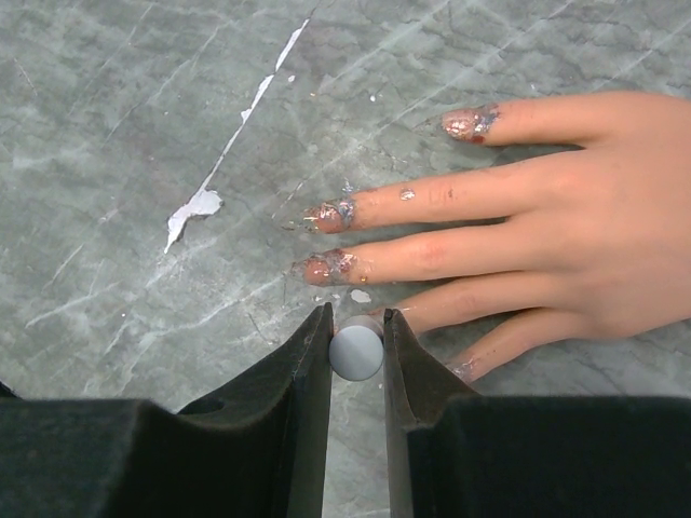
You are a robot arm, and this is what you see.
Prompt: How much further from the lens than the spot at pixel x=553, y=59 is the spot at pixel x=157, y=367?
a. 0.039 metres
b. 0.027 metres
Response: a

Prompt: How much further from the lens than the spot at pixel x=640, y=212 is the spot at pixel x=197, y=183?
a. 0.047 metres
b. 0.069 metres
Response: b

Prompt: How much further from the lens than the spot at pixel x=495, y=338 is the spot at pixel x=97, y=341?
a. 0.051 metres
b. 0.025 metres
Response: a

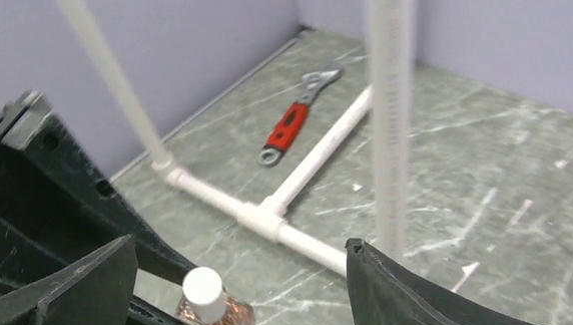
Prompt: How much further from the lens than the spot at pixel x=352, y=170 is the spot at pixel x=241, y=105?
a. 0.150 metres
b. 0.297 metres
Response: a

